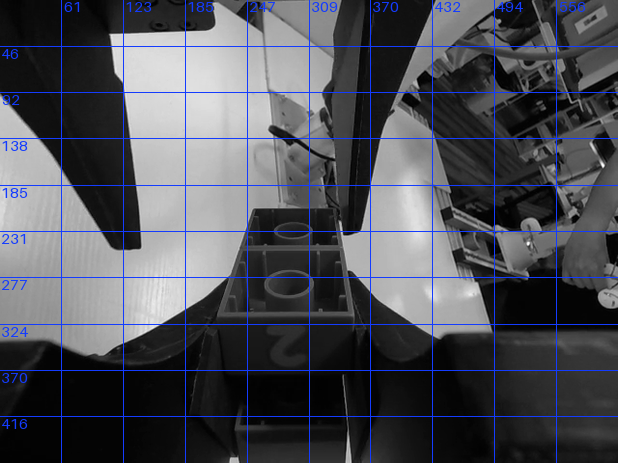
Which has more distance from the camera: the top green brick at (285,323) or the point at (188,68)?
Probably the point at (188,68).

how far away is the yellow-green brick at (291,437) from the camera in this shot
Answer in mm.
It's 106 mm away.

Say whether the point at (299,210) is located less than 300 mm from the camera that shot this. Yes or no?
yes

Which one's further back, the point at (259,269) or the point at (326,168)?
The point at (326,168), it's more distant.

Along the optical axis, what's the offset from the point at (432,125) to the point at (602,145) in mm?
My estimate is -1115 mm.

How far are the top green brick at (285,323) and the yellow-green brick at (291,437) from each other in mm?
Around 40 mm.

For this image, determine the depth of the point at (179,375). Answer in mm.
The point at (179,375) sits about 64 mm away.

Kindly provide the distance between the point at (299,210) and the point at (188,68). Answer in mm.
I'd say 443 mm.

